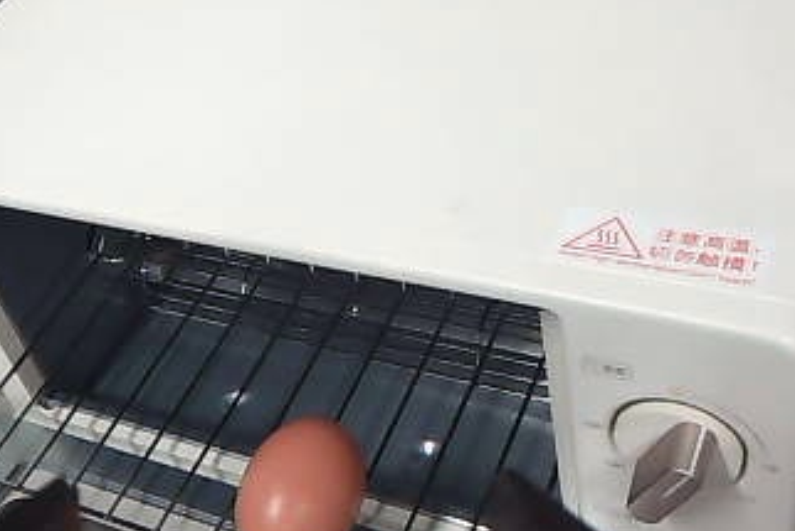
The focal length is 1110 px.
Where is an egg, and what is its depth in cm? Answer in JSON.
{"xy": [302, 482], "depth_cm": 41.9}
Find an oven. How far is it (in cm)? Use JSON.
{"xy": [499, 196], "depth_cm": 33.4}
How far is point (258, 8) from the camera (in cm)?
45.4
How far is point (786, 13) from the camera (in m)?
0.369
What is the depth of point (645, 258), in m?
0.301
